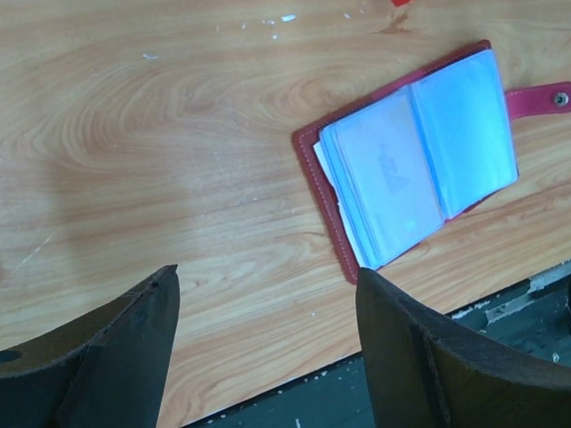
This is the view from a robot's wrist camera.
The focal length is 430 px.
the spot at pixel (336, 234) z-depth: 263 mm
viewer distance to the spot at pixel (281, 52): 237 mm
the spot at pixel (292, 192) camera range: 251 mm
lens-to-spot at pixel (504, 334) distance: 351 mm
closer to viewer the spot at pixel (376, 283) vs the spot at pixel (455, 222): the spot at pixel (376, 283)
point-to-point distance the spot at pixel (336, 234)–the spot at pixel (292, 192): 39 mm
direct distance the spot at pixel (281, 52)–the spot at pixel (504, 334): 283 mm
